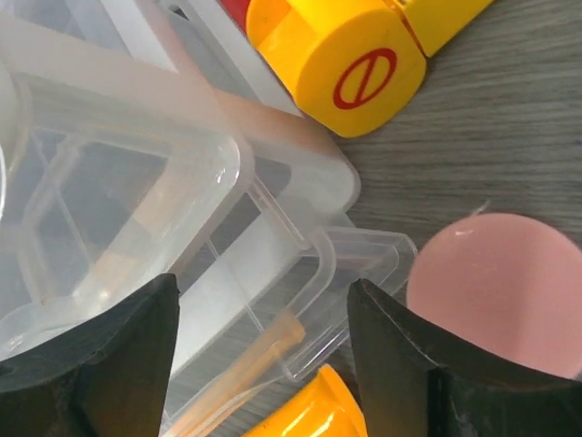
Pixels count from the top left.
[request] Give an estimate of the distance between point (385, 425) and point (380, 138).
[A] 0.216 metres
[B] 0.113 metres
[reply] B
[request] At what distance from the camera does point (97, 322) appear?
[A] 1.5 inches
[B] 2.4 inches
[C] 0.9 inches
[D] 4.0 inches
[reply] D
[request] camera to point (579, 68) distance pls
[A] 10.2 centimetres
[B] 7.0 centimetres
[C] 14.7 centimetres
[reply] C
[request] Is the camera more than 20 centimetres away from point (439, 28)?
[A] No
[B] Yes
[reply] A
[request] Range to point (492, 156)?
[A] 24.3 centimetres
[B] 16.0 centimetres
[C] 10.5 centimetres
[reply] B
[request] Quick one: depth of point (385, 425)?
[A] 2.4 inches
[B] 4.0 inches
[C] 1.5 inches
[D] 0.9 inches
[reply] B
